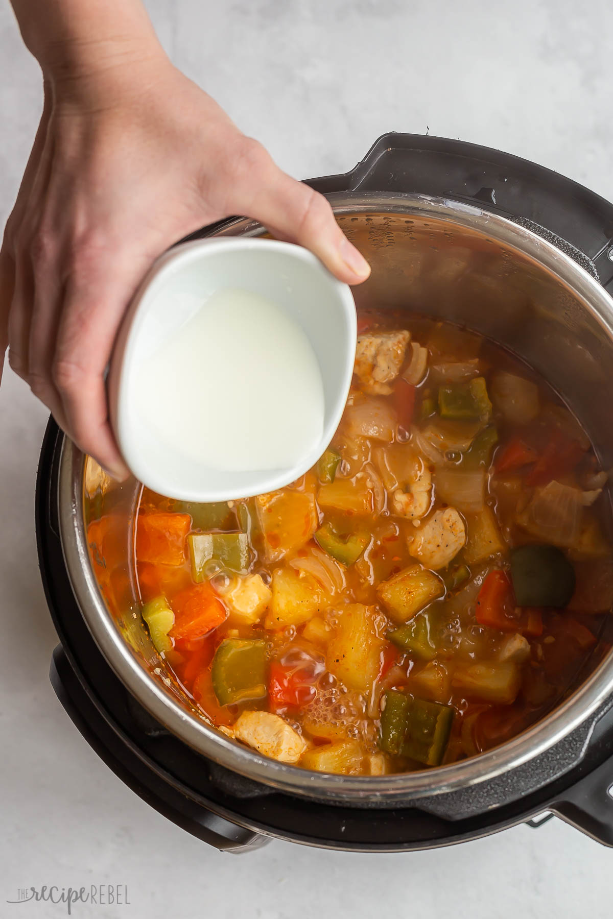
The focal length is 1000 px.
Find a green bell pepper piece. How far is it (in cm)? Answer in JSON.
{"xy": [415, 728], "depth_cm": 41.7}
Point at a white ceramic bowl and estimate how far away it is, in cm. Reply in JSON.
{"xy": [180, 303], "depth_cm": 32.8}
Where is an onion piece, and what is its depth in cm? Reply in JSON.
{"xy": [554, 514], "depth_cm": 44.0}
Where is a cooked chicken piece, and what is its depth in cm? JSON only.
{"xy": [269, 736], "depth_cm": 40.7}
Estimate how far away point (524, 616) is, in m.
0.439
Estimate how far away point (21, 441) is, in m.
0.470
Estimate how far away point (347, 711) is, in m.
0.425
